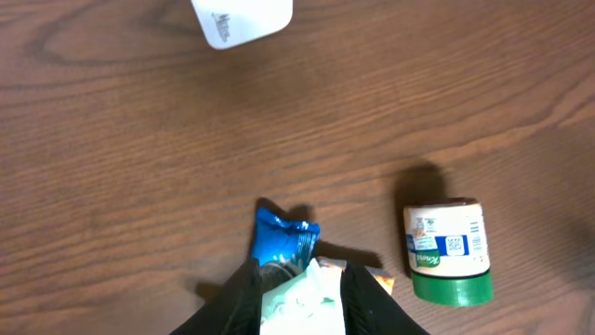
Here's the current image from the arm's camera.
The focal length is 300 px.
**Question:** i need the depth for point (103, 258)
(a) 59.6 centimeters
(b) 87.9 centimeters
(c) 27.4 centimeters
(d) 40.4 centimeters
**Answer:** (c)

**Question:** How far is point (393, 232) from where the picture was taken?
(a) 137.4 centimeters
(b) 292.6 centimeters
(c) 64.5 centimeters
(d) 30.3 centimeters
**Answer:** (d)

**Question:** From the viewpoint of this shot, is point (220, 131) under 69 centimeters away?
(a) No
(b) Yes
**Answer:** (b)

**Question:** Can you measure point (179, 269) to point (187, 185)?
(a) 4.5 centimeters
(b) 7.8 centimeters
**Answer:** (b)

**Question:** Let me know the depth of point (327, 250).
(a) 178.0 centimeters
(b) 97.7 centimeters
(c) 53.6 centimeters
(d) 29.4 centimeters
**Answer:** (d)

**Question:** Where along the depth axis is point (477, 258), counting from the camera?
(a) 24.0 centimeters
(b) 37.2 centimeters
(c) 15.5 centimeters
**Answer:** (a)

